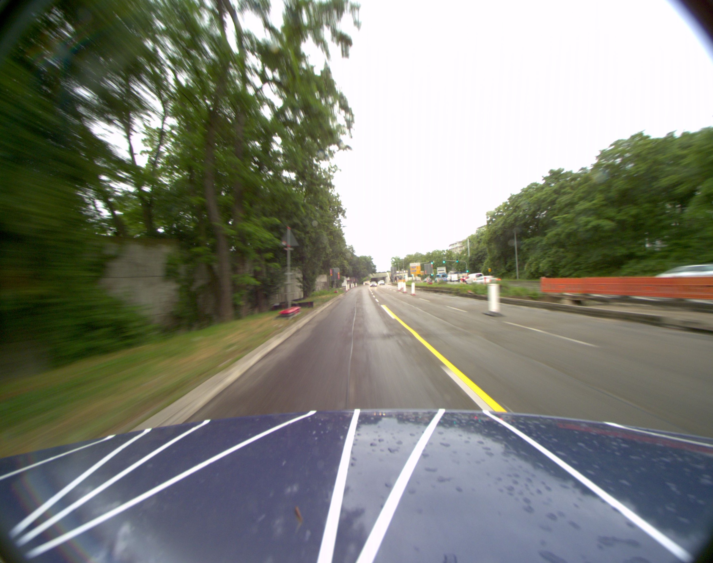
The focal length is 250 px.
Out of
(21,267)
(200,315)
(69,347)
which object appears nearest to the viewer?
(21,267)

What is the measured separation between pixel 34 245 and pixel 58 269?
153 cm

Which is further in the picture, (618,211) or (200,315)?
(618,211)

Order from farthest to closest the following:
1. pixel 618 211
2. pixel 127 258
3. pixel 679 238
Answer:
pixel 618 211
pixel 679 238
pixel 127 258

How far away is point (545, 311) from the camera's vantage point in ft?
39.0

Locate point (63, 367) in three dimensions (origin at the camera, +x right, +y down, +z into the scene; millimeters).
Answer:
(-7037, 1977, 5986)

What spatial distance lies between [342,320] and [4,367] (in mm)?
8953

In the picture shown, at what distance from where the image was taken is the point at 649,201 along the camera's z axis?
28.7 metres

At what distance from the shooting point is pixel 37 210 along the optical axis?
146 inches

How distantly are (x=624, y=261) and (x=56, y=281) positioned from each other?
158ft

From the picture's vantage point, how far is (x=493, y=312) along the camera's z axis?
991cm

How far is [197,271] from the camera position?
46.2 feet

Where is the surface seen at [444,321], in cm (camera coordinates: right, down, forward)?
(345, 147, 1001)

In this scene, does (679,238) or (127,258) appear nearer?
(127,258)

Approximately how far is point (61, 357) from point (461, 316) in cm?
1284

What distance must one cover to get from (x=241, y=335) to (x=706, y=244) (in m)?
37.6

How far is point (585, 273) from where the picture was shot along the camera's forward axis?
106 feet

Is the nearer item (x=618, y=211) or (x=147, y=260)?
(x=147, y=260)

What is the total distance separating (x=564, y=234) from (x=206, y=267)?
41133 millimetres

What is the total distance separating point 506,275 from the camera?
53.1 meters

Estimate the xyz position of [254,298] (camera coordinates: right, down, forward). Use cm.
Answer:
(-670, 94, 1628)

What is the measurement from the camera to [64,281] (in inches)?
226

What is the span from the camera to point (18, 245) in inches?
183
